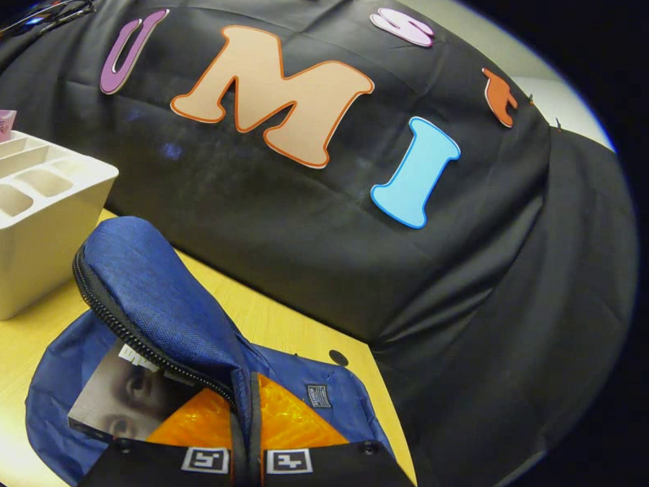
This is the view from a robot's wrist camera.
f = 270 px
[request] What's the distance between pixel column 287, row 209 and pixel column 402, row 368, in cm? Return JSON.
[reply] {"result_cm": 68.5}
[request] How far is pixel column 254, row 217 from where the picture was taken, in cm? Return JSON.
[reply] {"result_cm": 57.1}
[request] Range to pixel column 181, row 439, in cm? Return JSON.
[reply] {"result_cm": 5.8}
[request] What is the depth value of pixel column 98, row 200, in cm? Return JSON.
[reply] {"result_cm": 25.3}
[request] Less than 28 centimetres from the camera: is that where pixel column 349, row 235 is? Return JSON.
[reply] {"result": false}
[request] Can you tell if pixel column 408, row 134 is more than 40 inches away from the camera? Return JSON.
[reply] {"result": false}
